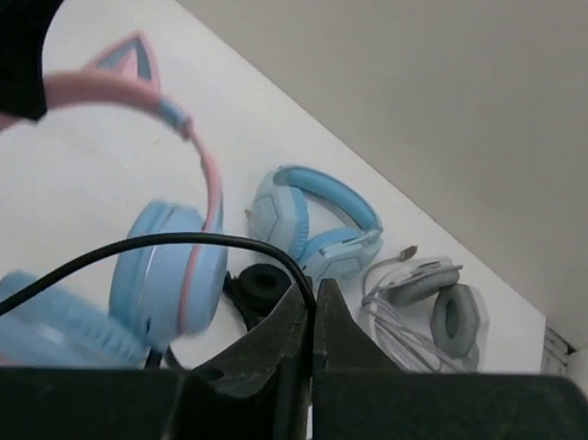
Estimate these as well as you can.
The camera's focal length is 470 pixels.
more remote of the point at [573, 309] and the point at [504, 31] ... point at [573, 309]
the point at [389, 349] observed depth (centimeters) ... 65.6
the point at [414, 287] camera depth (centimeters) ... 66.5
